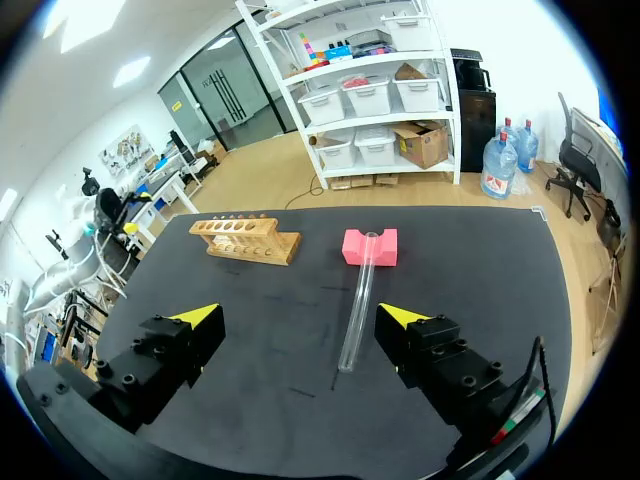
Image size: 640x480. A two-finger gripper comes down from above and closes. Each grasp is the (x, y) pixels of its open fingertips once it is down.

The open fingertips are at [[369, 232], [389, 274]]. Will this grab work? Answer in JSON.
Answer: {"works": true}

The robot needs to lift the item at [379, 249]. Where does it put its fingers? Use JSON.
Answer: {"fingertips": [[342, 262], [400, 259]]}

